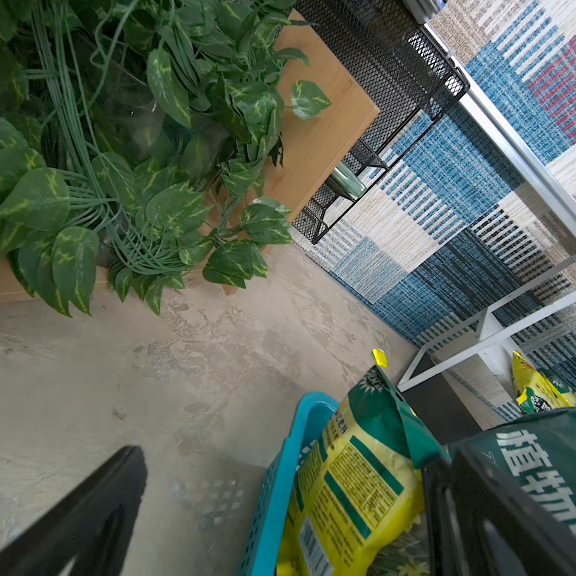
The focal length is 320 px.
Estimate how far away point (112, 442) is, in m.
0.282
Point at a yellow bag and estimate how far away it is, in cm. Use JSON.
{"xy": [356, 493], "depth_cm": 21.1}
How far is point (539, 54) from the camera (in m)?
0.461
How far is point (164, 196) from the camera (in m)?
0.242
